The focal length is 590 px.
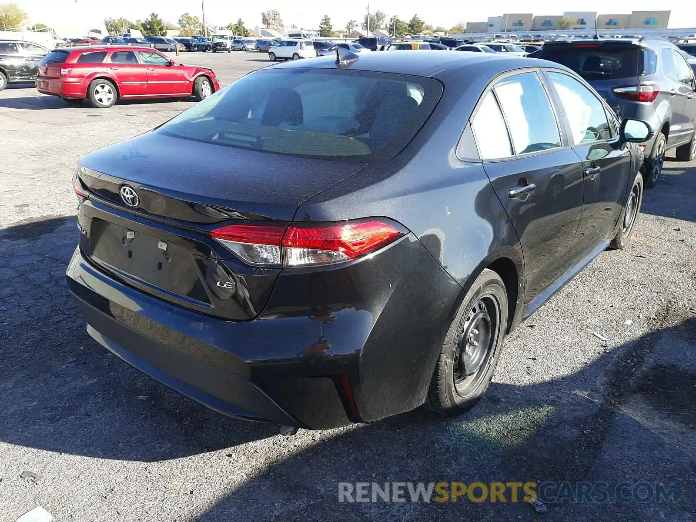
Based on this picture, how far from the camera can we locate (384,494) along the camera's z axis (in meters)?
2.50

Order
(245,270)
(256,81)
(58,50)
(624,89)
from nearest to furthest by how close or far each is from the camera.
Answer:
1. (245,270)
2. (256,81)
3. (624,89)
4. (58,50)

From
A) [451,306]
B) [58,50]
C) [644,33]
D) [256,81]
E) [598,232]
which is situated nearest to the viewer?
[451,306]

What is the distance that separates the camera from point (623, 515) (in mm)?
2408

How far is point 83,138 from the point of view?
10.7 meters

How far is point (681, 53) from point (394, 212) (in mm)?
8281

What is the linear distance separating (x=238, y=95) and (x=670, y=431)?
287 cm

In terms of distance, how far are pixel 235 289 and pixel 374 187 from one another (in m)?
0.65

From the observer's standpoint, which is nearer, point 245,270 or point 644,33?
point 245,270

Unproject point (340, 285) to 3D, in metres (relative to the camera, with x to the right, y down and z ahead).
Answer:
(-0.03, 0.09, 2.14)

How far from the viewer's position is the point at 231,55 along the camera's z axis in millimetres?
49688

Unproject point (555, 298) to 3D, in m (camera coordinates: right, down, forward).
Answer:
(1.59, 0.28, 4.53)

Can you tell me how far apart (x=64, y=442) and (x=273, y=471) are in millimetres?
1004

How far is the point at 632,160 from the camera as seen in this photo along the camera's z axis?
471 centimetres

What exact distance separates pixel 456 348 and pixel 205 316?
120 cm

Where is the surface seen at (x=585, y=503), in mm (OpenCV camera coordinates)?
(987, 1011, 2461)

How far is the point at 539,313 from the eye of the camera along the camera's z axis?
4.28m

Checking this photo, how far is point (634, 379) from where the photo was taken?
134 inches

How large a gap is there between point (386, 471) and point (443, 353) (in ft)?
1.90

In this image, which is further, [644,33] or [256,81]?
[644,33]

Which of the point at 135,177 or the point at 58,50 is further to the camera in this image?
the point at 58,50

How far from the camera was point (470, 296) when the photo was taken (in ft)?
8.80

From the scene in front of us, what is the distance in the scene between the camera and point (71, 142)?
10.4 meters
